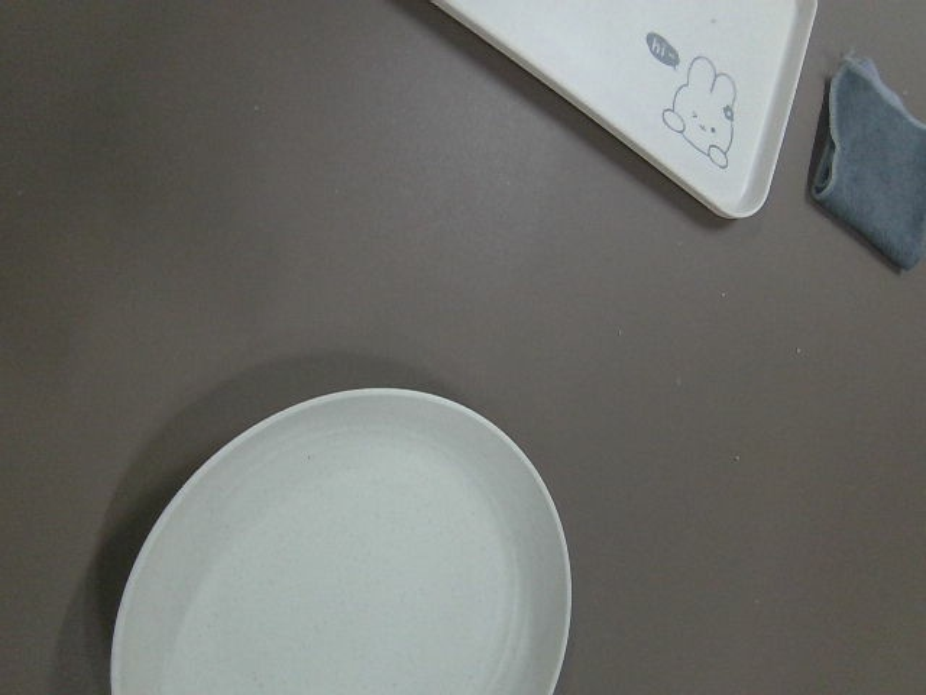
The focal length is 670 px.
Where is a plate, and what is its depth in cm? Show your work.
Pixel: (340, 559)
Opposite edges: (145, 541), (565, 541)
Apparent size = 565 - 145 = 420 px
Actual size ≈ 20.3 cm
Depth = focal length × actual size / apparent size = 670 × 20.3 / 420 = 32.4 cm
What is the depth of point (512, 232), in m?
0.358
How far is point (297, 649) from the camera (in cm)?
30.3
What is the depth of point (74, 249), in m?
0.255
